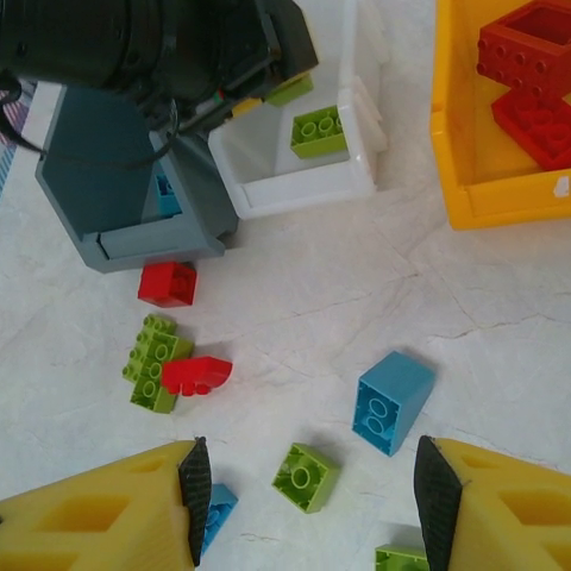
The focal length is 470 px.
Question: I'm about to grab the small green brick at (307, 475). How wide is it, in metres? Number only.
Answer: 0.036

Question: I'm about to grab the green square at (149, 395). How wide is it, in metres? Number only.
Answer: 0.024

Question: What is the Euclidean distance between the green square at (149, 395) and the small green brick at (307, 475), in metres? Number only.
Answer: 0.158

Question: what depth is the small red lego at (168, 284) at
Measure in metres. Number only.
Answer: 0.405

